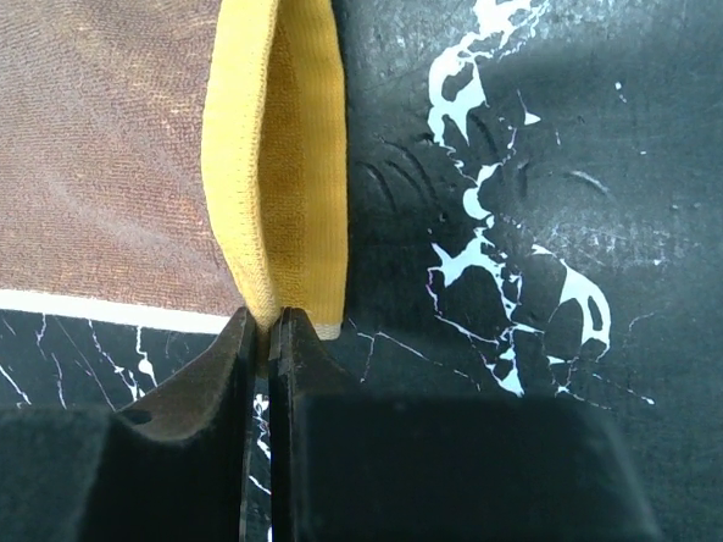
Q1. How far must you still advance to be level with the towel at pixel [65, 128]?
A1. 8.3cm

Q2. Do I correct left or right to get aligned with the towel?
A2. left

